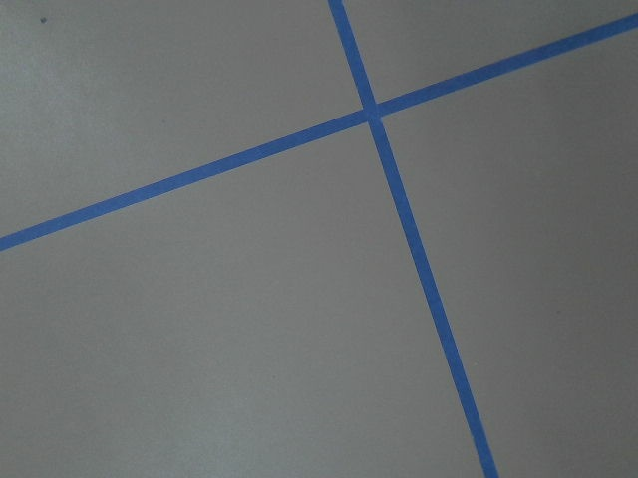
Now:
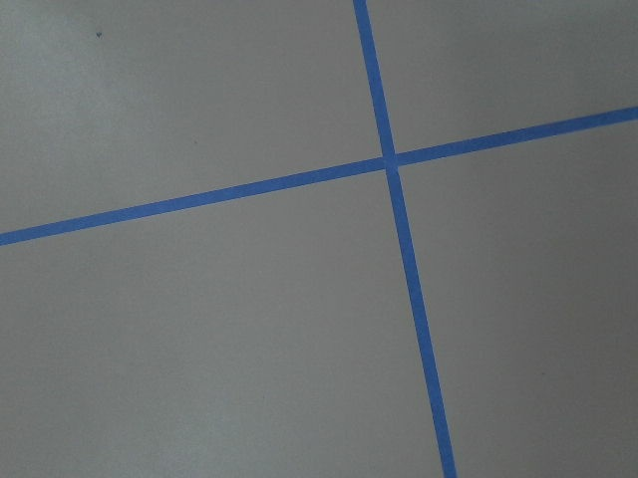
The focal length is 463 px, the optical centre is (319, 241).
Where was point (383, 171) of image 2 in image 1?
[366, 124]
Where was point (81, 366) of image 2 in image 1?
[80, 373]
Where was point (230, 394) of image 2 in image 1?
[240, 379]
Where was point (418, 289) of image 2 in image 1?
[418, 242]
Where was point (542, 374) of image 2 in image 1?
[557, 312]
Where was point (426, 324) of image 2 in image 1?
[431, 277]
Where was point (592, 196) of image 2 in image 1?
[586, 120]
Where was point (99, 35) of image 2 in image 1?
[43, 21]
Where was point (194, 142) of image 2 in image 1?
[163, 122]
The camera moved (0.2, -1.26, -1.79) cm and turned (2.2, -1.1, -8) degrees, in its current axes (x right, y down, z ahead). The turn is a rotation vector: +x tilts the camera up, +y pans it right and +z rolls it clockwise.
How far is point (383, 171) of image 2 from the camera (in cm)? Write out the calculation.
Same point in image 1: (366, 124)
Lens distortion: small
With the camera's turn undone = (366, 124) rotated by (-2.2, 1.1, 8) degrees = (389, 151)
Parallax in y = 151 - 171 = -20 px
Pixels from centre = 151 - 241 = -90 px
Depth = (focal length × move down - pixels from centre × move ahead) / parallax = (463 × (-1.26) - (-90) × (-1.79)) / (-20) = (-583.38 - 161.1) / (-20) = -744.48 / (-20) = 37.2 cm
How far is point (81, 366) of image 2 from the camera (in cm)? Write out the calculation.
Same point in image 1: (80, 373)
Lens distortion: small
With the camera's turn undone = (80, 373) rotated by (-2.2, 1.1, 8) degrees = (72, 357)
Parallax in x = 72 - 81 = -9 px, too small to triangulate
Estimated depth ≈ 38.7 cm
